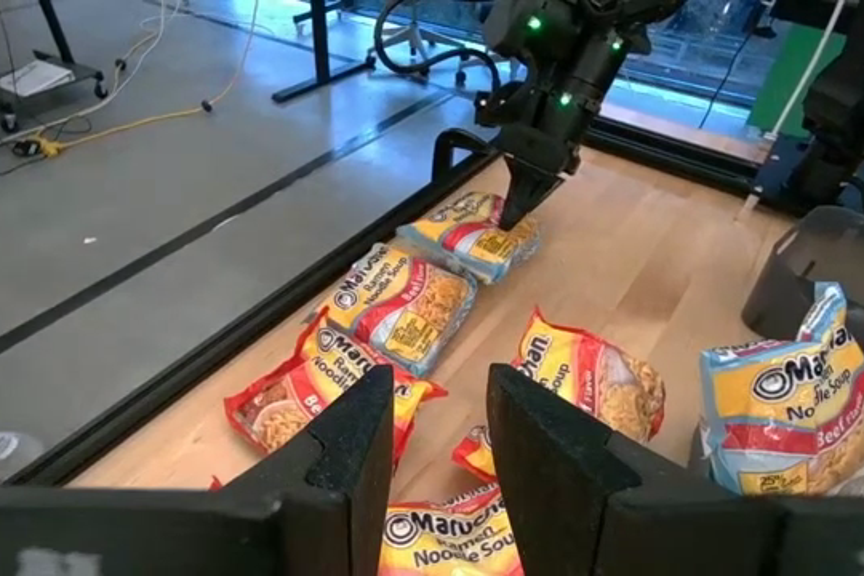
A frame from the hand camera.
Q: Suppose the crinkly red-and-yellow Maruchan packet at 447,538 stays put and the red Maruchan packet at 600,378 is blown away from it. Would the red Maruchan packet at 600,378 drift to the right in the photo?
A: Yes
Q: If this shot were displayed mirrored, like a selfie preview, is the crinkly red-and-yellow Maruchan packet at 447,538 on the right or left of the red Maruchan packet at 600,378?
A: Right
